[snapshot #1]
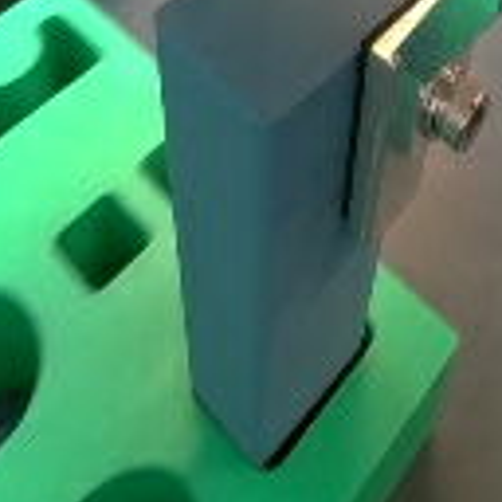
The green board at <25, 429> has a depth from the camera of 19 centimetres.
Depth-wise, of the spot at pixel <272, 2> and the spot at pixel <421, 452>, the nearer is the spot at pixel <272, 2>.
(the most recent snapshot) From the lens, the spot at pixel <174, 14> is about 12 centimetres away.
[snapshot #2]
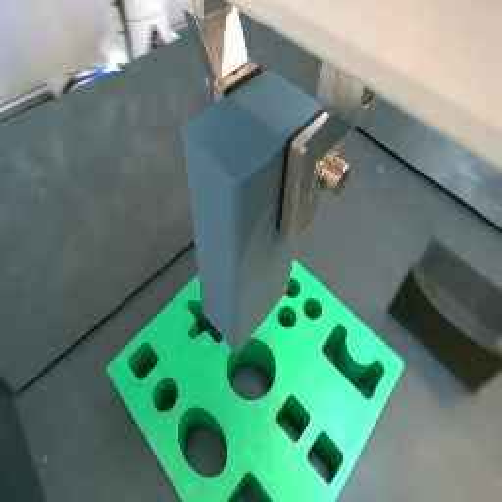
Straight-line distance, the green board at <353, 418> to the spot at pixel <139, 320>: 28 centimetres.
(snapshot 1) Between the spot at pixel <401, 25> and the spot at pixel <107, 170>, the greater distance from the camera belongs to the spot at pixel <107, 170>.
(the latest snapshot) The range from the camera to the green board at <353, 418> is 31 centimetres.
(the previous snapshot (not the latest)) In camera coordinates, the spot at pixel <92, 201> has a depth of 23 centimetres.
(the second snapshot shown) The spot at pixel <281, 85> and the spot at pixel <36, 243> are 41 centimetres apart.
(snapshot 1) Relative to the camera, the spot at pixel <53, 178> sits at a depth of 24 centimetres.
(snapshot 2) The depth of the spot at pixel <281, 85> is 13 centimetres.
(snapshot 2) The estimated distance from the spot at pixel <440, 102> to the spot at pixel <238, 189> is 6 centimetres.
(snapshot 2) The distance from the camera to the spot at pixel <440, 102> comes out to 6 centimetres.
